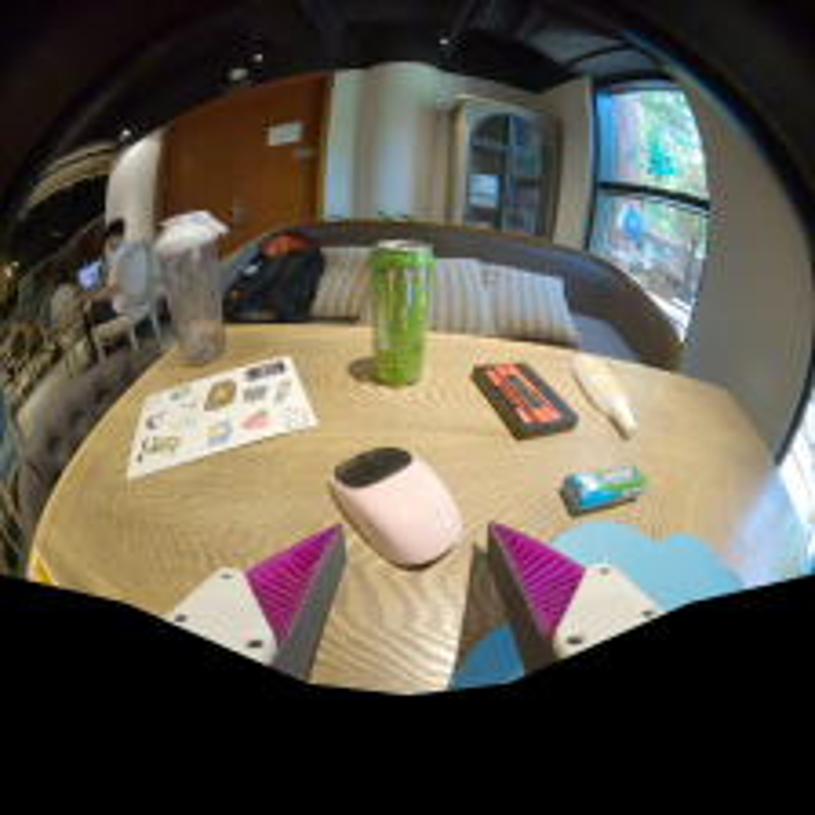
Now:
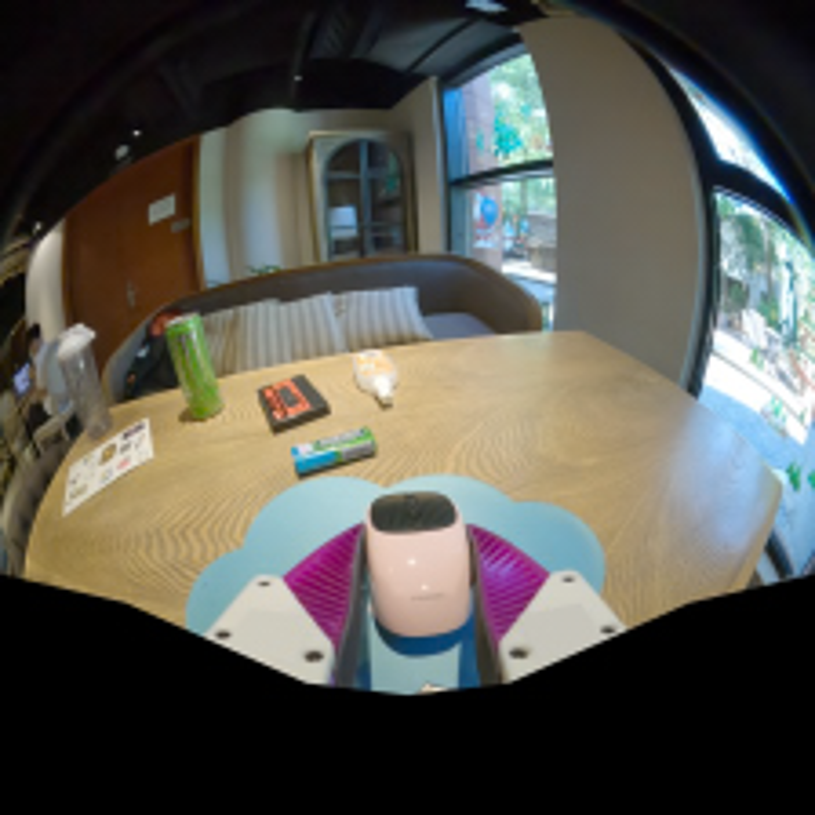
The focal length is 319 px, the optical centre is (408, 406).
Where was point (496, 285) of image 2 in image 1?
[643, 306]
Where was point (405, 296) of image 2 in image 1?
[555, 287]
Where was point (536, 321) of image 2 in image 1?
[675, 357]
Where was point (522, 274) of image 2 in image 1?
[658, 300]
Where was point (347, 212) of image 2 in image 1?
[489, 182]
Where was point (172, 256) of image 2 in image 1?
[291, 181]
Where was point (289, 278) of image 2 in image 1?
[435, 232]
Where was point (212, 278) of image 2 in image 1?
[333, 212]
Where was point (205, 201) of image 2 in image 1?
[335, 135]
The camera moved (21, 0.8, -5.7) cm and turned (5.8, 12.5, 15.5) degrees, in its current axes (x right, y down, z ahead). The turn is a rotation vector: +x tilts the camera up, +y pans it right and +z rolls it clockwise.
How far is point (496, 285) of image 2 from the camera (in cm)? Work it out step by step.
Match in image 1: (643, 306)
Lens distortion: too large to triangulate
Estimated depth ≈ 121.6 cm
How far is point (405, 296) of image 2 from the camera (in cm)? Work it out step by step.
Match in image 1: (555, 287)
Lens distortion: too large to triangulate
Estimated depth ≈ 130.4 cm
